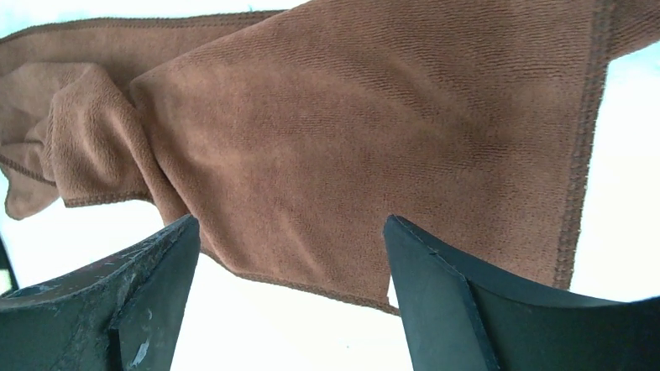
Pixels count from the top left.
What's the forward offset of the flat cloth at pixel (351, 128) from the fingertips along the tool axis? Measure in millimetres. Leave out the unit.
58
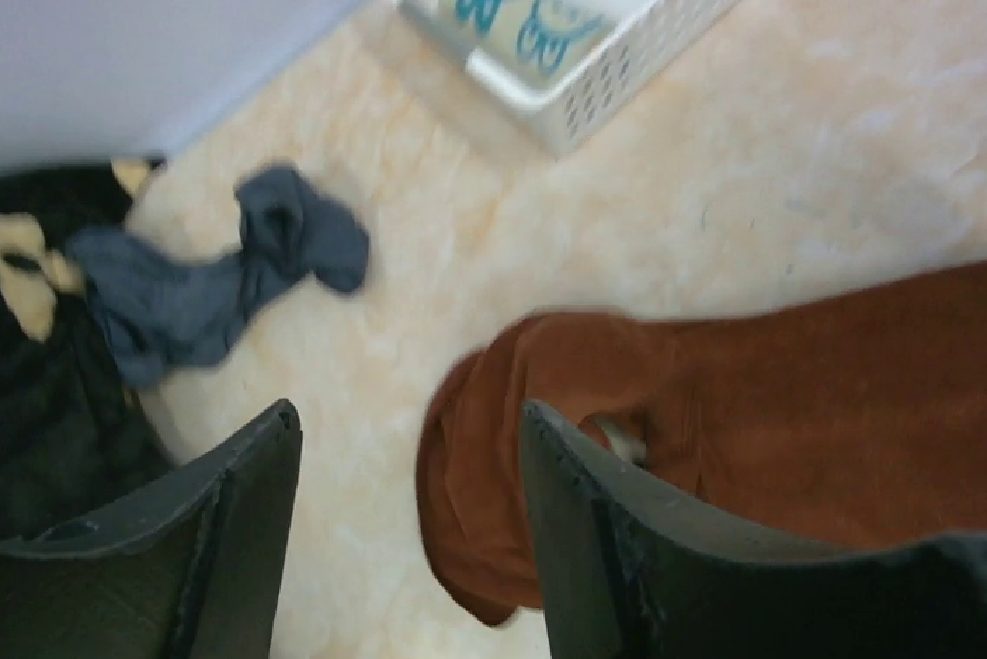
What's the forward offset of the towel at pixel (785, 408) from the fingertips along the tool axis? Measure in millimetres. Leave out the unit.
108
